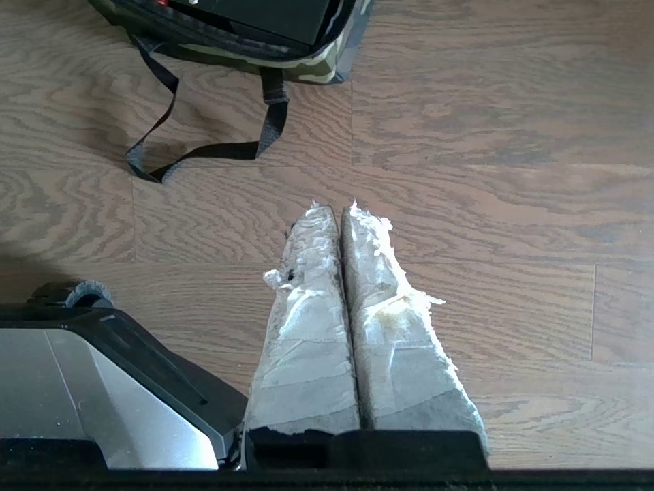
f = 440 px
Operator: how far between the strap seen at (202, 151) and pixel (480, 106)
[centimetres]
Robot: 36.4
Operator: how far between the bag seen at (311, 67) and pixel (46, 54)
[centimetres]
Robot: 39.3
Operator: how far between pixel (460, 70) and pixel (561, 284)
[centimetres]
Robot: 30.6
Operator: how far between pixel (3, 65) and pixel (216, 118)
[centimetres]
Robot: 30.9
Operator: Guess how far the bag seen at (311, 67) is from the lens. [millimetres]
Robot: 451
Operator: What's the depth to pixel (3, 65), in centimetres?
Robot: 57.6
